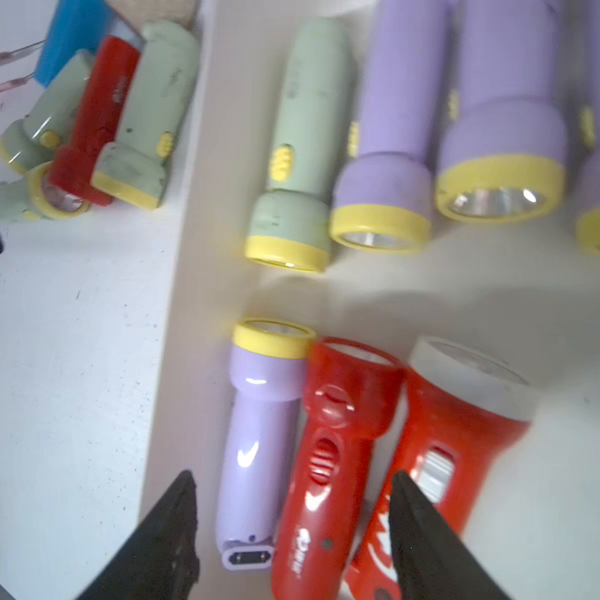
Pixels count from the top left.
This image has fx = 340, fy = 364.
Q1. Quick sanity check: is the red flashlight seen at 353,382 closer than 1.5 in to the end effector tips? (yes/no)
A1. No

